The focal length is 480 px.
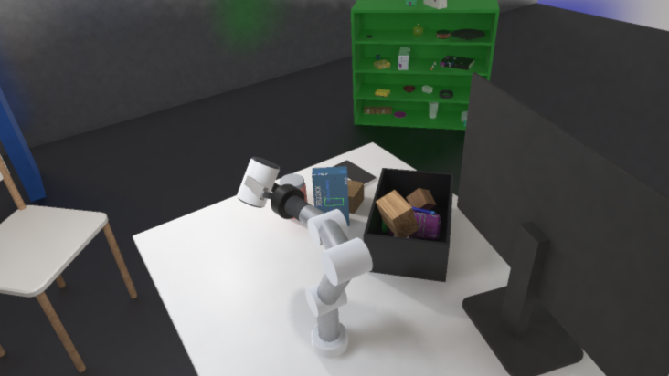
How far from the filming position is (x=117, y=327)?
2.038m

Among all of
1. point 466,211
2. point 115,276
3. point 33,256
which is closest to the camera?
point 466,211

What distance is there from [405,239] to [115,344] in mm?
1441

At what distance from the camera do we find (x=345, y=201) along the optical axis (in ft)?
4.339

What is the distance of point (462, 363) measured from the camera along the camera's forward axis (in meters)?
1.000

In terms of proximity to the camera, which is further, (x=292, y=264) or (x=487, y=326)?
(x=292, y=264)

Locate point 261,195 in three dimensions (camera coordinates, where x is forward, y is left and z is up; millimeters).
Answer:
(1070, 161, -17)

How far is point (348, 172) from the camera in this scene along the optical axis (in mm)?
1584

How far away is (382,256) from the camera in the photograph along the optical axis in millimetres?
1184

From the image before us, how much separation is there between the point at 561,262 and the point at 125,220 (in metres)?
2.359

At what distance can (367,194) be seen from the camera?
58.79 inches

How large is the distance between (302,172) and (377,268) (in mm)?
525

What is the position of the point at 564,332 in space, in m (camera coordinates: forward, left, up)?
(1.039, -0.485, -0.306)

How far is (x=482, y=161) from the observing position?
41.37 inches

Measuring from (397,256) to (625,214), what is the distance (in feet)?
1.814

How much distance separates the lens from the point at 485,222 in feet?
3.583

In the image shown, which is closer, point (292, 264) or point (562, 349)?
point (562, 349)

